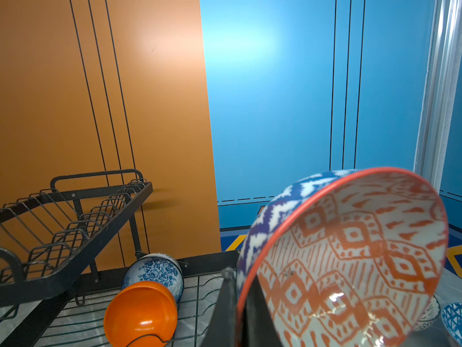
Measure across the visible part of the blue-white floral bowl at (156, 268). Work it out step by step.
True size ≈ 10.4 cm
Edge pixels: (129, 268), (183, 281)
Size in pixels = √((183 - 129)² + (281 - 268)²) = 56 px
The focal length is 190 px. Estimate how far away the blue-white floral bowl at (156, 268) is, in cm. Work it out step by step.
Distance = focal length · true size / size in pixels = 190 · 10.4 / 56 = 35.3 cm
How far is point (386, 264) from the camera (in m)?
0.123
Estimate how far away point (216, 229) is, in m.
0.555
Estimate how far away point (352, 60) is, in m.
0.491
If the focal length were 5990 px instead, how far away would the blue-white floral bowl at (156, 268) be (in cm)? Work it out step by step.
Distance = focal length · true size / size in pixels = 5990 · 10.4 / 56 = 1112.4 cm
